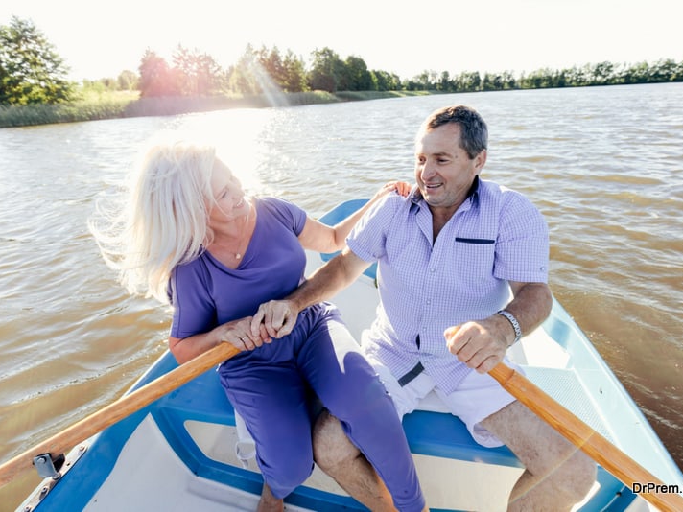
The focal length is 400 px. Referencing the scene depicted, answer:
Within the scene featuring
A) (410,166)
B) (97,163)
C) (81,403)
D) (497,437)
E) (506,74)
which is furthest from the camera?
(506,74)

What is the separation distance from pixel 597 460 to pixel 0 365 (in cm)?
401

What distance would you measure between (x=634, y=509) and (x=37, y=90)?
143ft

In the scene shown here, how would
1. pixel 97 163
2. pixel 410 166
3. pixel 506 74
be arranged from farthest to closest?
pixel 506 74 → pixel 97 163 → pixel 410 166

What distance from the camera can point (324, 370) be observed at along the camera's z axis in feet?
5.21

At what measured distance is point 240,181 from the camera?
5.51ft

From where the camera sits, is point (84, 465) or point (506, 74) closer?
point (84, 465)

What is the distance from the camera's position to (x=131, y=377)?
3049 millimetres

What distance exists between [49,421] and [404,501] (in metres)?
2.53

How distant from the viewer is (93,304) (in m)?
4.00

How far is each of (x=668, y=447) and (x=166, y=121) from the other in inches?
1010

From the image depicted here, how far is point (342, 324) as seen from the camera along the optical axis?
1.93 meters

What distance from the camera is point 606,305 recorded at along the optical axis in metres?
3.51

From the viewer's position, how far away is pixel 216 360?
1.46 metres

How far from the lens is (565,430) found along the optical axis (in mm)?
1141

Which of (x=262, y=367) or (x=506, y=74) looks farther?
(x=506, y=74)

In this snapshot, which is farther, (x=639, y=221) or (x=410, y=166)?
(x=410, y=166)

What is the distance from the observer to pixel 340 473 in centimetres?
149

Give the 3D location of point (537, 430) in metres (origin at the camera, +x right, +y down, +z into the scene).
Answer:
(0.69, 0.61, 1.39)

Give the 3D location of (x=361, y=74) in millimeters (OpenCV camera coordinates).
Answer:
(2922, -27003, 59165)

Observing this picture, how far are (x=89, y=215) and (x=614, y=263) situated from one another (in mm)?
7515

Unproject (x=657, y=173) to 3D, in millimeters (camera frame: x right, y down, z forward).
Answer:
(5273, -1385, 6610)

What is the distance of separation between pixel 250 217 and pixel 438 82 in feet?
269
